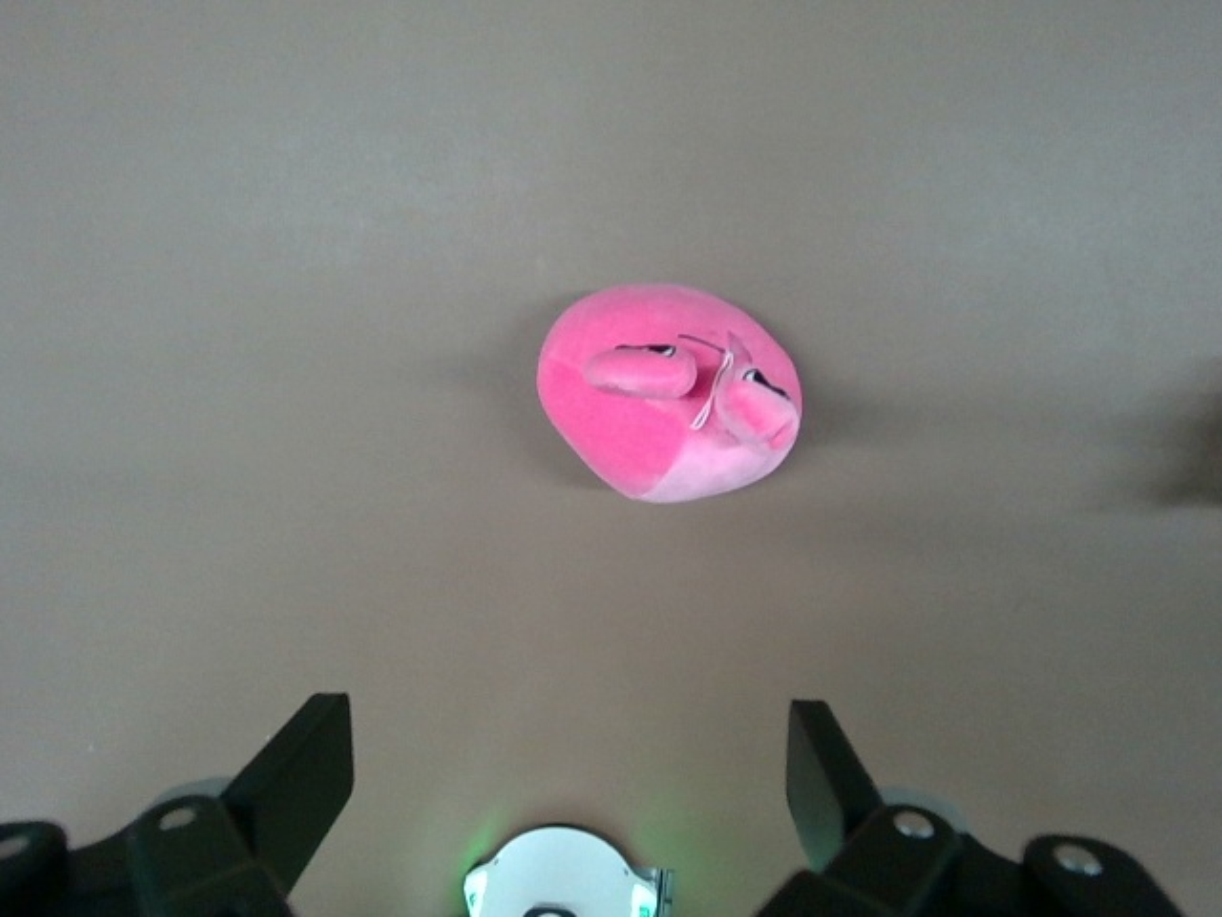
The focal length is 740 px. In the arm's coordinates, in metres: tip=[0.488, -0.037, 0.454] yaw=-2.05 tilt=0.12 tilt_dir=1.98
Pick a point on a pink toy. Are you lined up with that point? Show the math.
Pink toy: at (669, 386)
Going straight down, the gripper lands at: (637, 474)
Error right in the picture ≈ 0.021 m
Error up in the picture ≈ 0.061 m
Picture right, in the arm's axes = (cos(yaw), sin(yaw)) = (cos(-2.05), sin(-2.05)) = (-0.461, -0.887)
Picture up, in the arm's axes = (-sin(yaw), cos(yaw)) = (0.887, -0.461)
Move = error right * picture right + error up * picture up = 0.021 * (-0.461, -0.887) + 0.061 * (0.887, -0.461) = (0.044, -0.047) m
New position = tip + move = (0.488, -0.037) + (0.044, -0.047) = (0.532, -0.084) m
Length of the move = sqrt(0.044^2 + (-0.047)^2) = 0.064 m
Lined up (within 0.02 m)? 0.064 >= 0.02, so no
